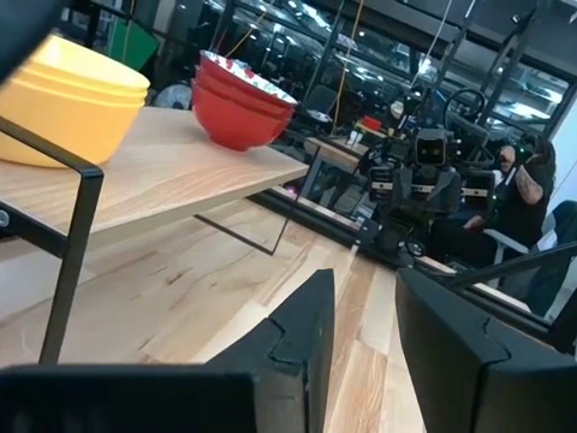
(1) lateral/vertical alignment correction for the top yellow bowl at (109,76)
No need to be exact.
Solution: left 0.14 metres, then up 0.06 metres
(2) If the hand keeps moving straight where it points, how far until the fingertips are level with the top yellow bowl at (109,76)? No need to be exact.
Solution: 0.14 metres
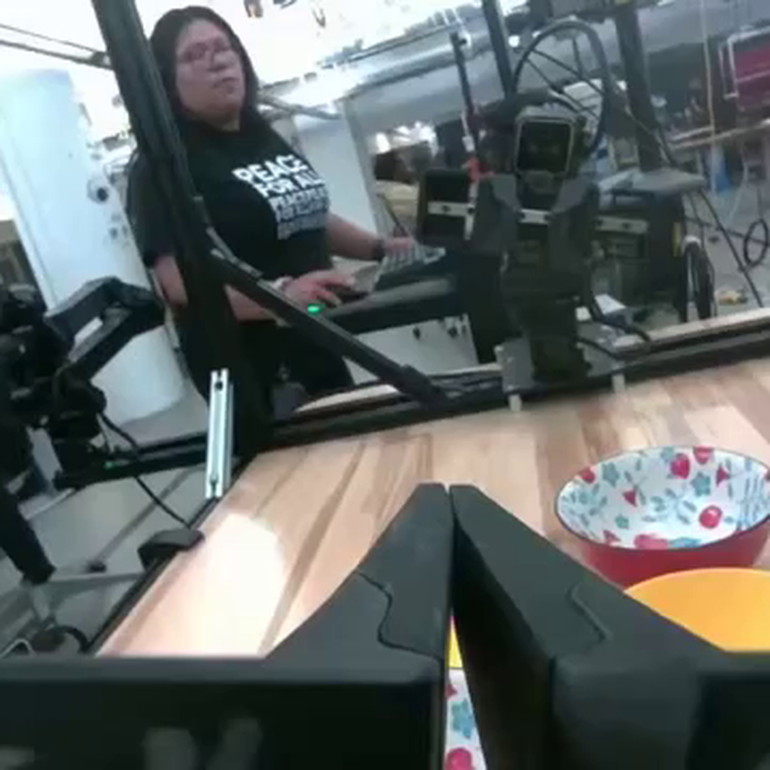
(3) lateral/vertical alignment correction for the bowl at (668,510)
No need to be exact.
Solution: right 0.17 metres, then down 0.17 metres
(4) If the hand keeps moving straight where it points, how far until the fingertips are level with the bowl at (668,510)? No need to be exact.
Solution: 0.29 metres
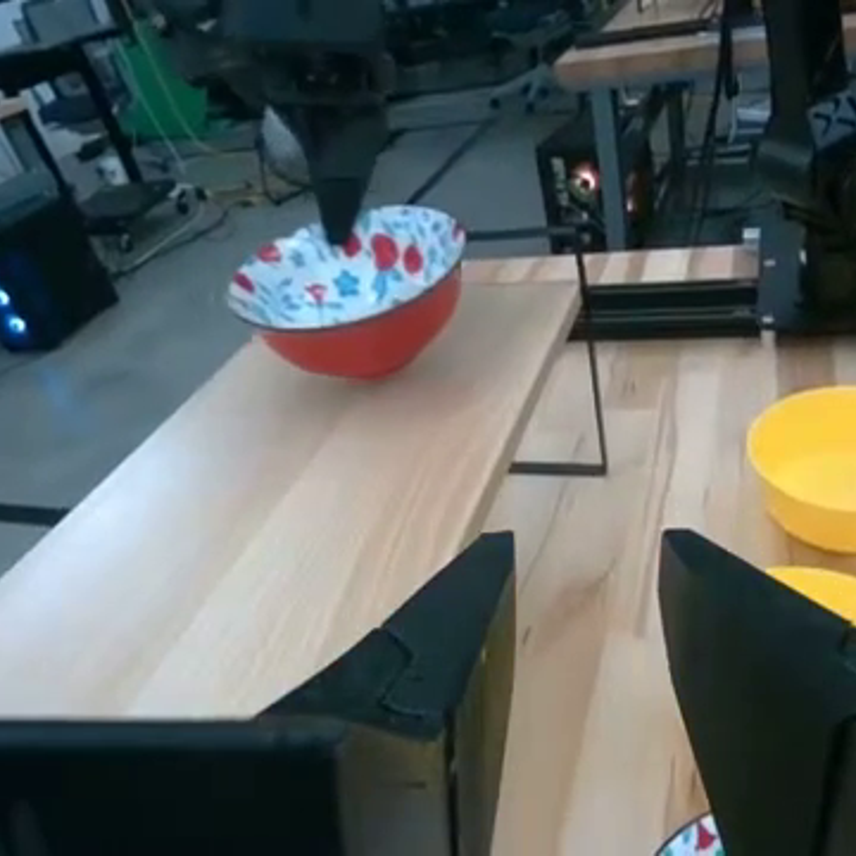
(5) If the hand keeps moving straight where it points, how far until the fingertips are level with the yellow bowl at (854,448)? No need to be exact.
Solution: 0.37 metres
